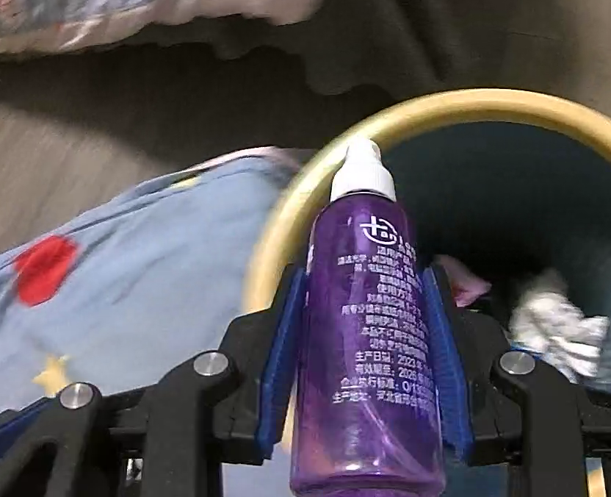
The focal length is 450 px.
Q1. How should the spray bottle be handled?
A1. Keep it upright and grip its body gently.

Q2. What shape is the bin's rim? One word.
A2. Round

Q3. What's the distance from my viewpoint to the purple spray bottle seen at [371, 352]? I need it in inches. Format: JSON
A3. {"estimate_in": 3.8}

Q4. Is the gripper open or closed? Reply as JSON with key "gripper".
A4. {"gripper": "open"}

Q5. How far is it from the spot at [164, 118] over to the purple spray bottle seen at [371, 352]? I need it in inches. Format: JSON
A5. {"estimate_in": 30.1}

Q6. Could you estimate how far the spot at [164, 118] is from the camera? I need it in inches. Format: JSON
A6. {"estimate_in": 30.1}

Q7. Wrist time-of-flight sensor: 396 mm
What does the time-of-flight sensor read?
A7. 396 mm

